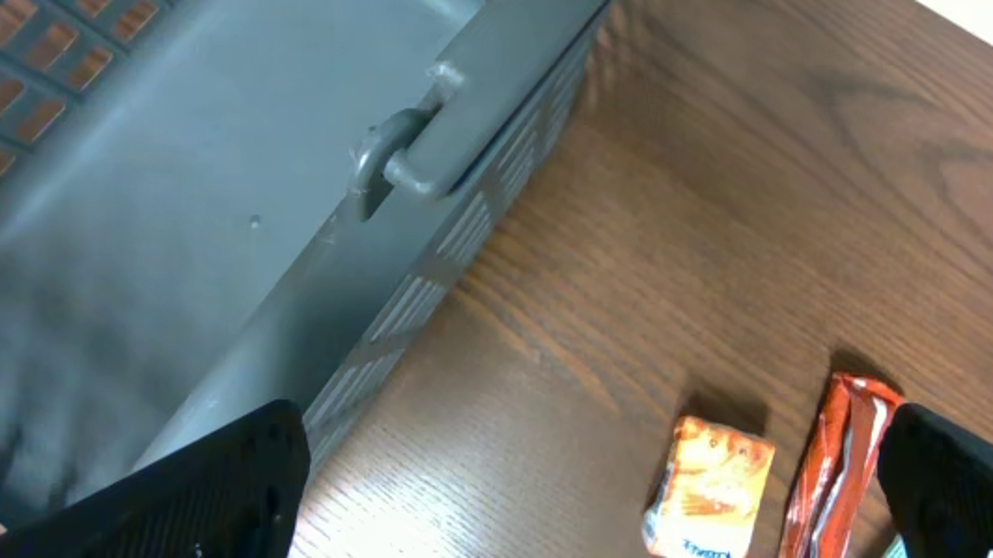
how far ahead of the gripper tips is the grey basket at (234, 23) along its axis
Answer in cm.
28.6 cm
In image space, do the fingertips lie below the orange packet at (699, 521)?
No
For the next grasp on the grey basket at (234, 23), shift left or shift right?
Left
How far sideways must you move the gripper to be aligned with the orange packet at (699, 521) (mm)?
Right by 59 mm
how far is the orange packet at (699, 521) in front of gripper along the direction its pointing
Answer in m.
0.147 m
